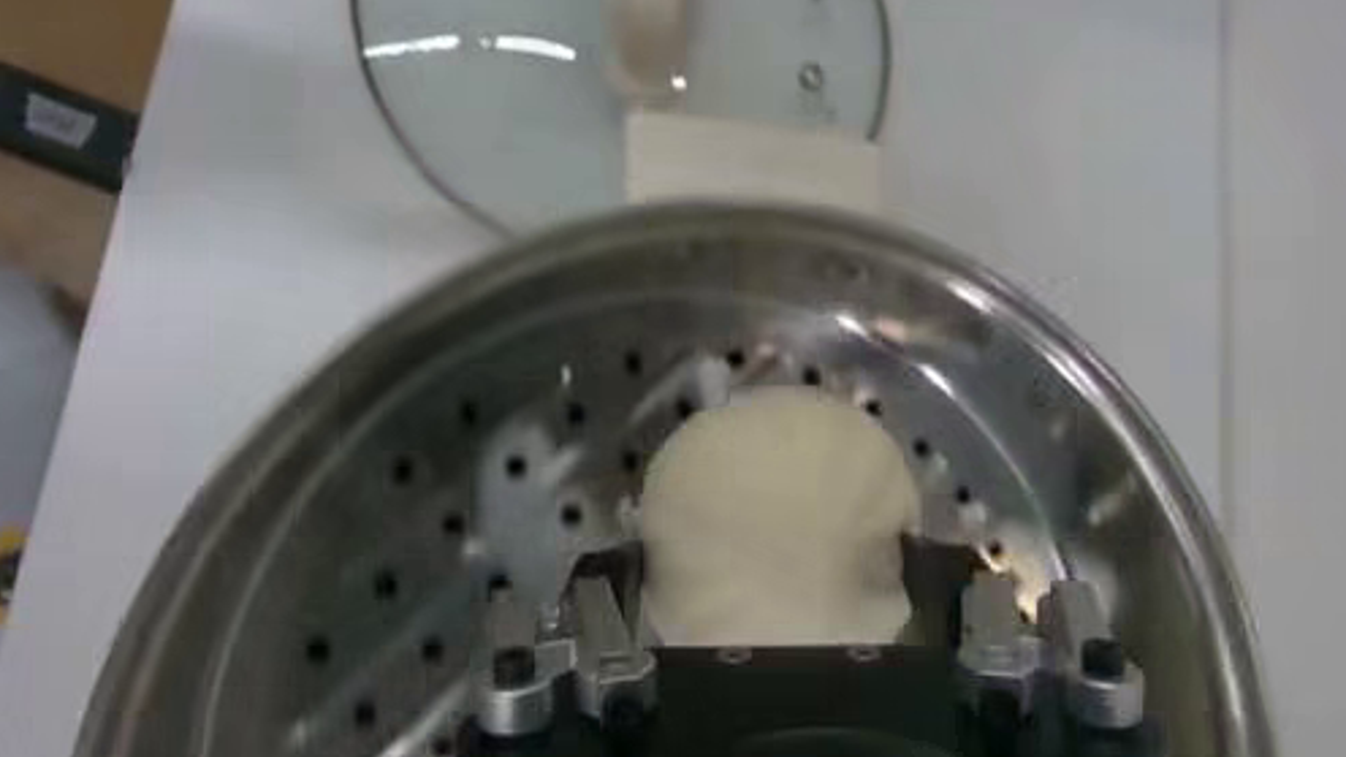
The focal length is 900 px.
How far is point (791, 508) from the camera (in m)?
0.237
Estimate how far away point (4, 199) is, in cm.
101.2
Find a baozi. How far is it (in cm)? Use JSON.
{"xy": [772, 514], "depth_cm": 23.6}
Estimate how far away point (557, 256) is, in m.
0.259
